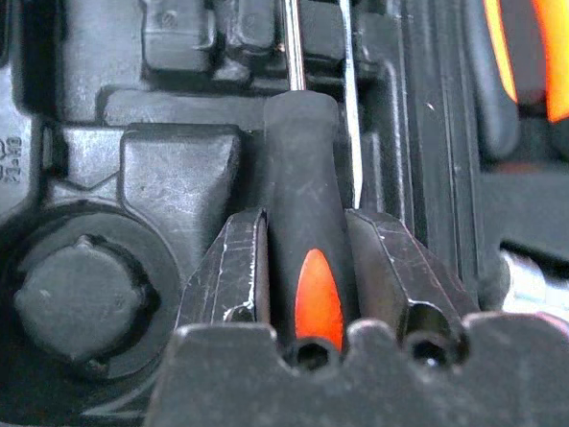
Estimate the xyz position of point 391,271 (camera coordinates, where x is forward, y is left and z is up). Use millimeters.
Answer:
(68, -19, -10)

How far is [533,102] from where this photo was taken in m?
0.130

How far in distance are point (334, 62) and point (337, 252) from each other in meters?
0.063

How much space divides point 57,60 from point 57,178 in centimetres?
3.8

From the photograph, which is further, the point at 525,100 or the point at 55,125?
the point at 525,100

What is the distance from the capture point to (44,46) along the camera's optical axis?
10.4 cm

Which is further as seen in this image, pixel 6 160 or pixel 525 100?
pixel 525 100

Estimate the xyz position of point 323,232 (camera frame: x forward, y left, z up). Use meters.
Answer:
(0.084, -0.009, -0.004)

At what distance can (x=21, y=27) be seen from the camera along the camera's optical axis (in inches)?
3.82

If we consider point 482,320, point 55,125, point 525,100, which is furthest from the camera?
point 525,100

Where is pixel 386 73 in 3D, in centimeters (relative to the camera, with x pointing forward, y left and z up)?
(11.7, -3.2, 4.4)

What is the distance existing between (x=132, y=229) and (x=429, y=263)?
7.0 centimetres

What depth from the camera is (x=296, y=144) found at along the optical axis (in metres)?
0.092

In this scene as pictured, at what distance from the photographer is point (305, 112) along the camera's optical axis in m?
0.095

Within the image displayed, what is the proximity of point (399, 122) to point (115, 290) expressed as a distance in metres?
0.091

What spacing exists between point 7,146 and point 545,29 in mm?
170

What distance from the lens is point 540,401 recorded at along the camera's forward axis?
4.3 cm

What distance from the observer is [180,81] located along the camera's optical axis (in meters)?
0.108

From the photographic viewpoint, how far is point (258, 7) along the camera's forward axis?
0.355 ft

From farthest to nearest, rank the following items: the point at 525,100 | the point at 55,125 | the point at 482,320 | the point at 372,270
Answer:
the point at 525,100 > the point at 55,125 > the point at 372,270 > the point at 482,320

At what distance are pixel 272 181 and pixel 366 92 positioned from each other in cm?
5.2

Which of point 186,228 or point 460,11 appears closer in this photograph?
point 186,228

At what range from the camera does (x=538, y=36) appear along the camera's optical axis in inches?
5.15
